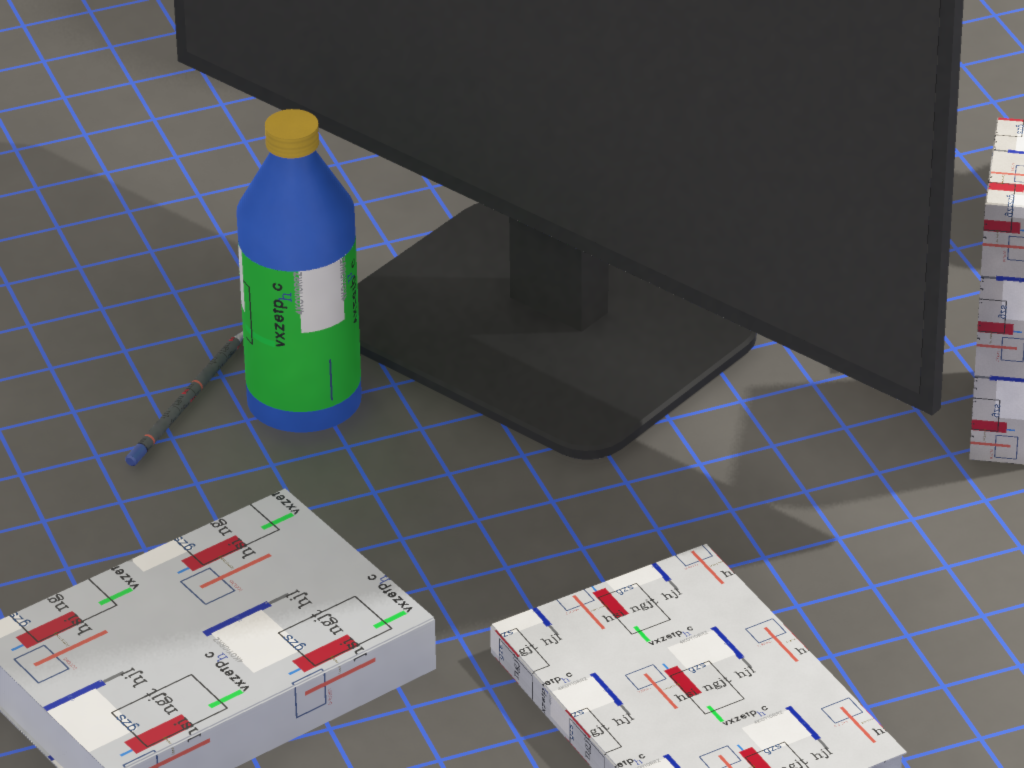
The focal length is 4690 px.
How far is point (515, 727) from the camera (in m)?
2.508
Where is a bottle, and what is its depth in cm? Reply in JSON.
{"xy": [298, 284], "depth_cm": 265.2}
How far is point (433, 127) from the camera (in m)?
2.757
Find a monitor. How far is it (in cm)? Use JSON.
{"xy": [632, 188], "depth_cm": 266.7}
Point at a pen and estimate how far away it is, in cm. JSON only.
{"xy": [184, 400], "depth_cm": 273.0}
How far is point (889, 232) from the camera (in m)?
2.546
